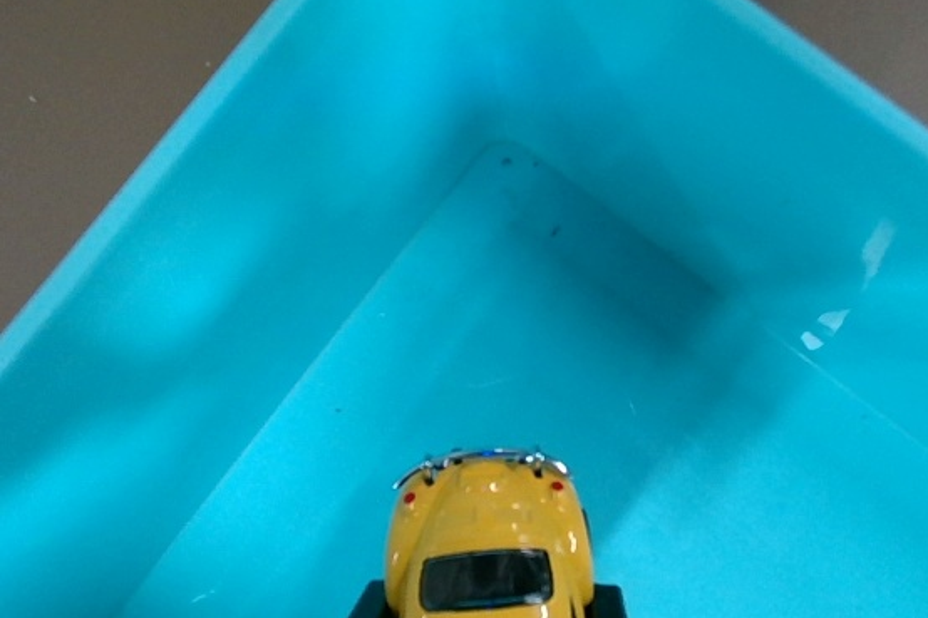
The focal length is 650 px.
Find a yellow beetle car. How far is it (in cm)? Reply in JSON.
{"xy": [489, 587], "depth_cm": 12.8}
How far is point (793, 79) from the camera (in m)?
0.13
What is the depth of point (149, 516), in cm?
17.5
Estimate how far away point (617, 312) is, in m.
0.20
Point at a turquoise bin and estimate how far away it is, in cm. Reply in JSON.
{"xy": [593, 221], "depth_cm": 20.6}
